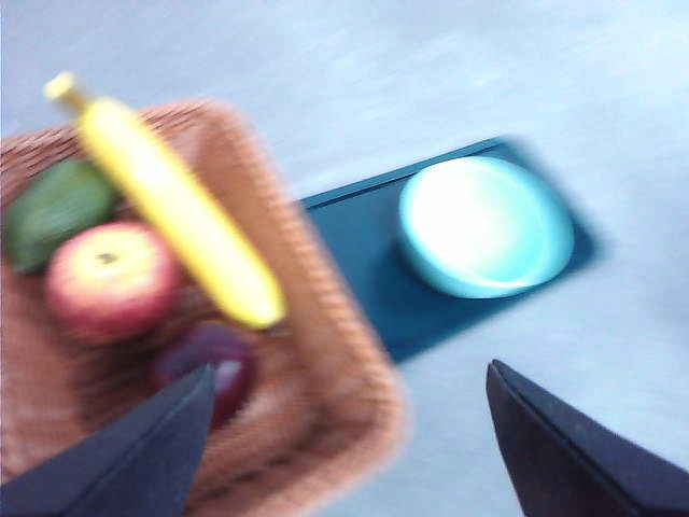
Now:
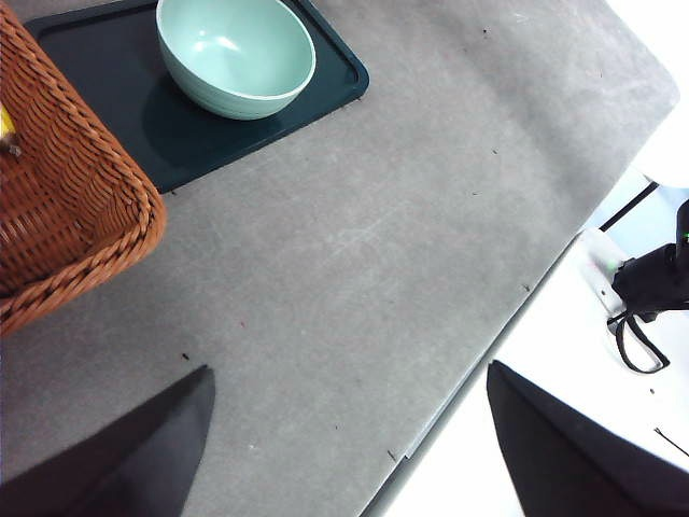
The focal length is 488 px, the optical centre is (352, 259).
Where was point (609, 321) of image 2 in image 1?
out of view
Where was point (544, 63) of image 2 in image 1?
out of view
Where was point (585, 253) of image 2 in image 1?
out of view
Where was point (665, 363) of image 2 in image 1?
out of view
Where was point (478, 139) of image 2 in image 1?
out of view
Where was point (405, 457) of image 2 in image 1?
out of view
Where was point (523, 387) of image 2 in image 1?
on the gripper
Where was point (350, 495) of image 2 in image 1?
out of view
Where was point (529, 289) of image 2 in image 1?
out of view
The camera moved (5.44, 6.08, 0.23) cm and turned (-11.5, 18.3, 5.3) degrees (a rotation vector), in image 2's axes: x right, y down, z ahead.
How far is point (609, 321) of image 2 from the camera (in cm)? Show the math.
In image 1: out of view, so can't triangulate
Estimated depth ≈ 50.7 cm
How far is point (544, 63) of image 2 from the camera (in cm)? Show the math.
In image 1: out of view, so can't triangulate
Estimated depth ≈ 66.8 cm
